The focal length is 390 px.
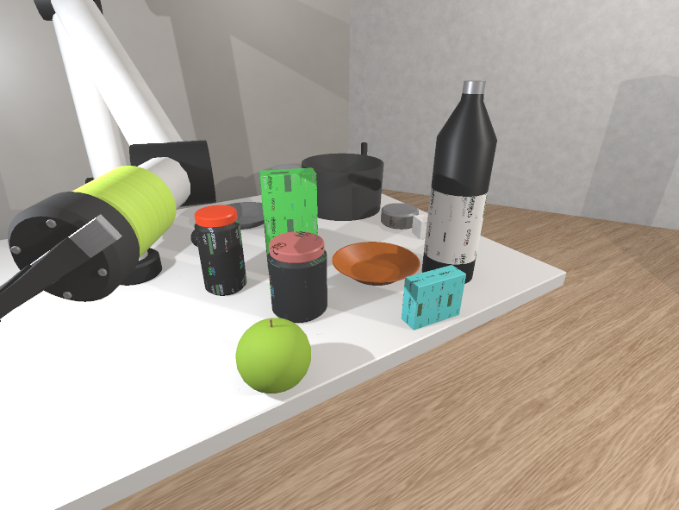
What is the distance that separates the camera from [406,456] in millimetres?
1213

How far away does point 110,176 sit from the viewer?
0.28m

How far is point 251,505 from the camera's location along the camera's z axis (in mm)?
1079

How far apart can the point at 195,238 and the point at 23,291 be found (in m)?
0.57

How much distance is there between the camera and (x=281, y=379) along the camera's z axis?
1.322 ft

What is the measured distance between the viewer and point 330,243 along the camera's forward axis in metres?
0.80

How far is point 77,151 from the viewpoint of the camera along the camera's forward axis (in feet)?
2.75

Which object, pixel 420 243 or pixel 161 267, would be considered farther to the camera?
pixel 420 243

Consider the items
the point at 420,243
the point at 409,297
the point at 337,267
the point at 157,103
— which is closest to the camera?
the point at 157,103

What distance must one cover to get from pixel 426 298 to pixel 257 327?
23.3cm

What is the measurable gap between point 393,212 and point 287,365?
531mm

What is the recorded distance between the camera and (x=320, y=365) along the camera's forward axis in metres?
0.48

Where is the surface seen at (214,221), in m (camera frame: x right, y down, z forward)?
(-0.180, -0.048, 0.559)

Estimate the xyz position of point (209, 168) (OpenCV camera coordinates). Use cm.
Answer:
(-12.3, -8.2, 36.9)

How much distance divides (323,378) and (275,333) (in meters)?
0.09

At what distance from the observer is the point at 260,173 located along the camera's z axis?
60.9cm

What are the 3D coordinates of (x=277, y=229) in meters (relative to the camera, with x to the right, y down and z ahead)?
(-0.103, -0.041, 0.640)

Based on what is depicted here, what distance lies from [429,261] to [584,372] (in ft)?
4.25

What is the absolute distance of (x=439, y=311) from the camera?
549mm

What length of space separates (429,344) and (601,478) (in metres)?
1.04

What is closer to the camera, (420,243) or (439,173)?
(439,173)

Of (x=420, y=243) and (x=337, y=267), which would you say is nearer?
(x=337, y=267)

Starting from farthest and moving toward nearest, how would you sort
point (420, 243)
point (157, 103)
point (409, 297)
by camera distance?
point (420, 243) > point (409, 297) > point (157, 103)
